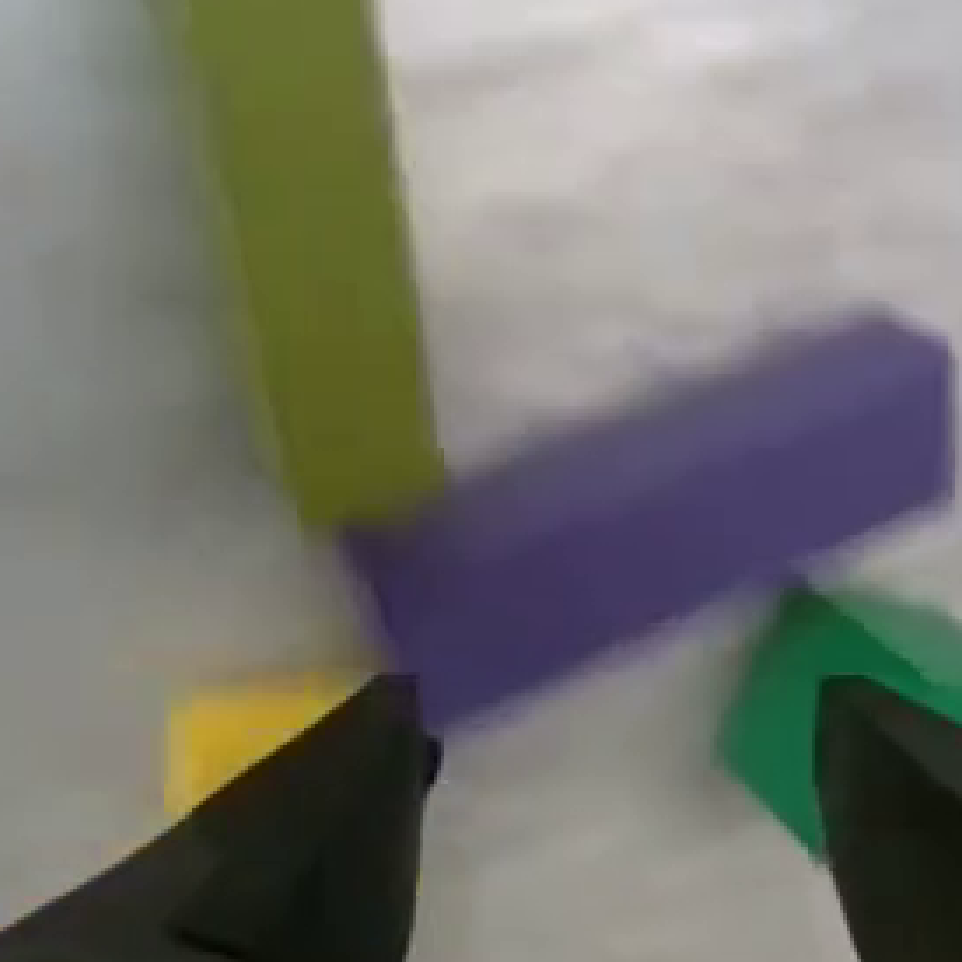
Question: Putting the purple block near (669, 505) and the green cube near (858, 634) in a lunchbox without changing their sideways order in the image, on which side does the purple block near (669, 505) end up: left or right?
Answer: left

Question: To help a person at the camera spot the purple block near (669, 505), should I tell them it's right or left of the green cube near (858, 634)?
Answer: left

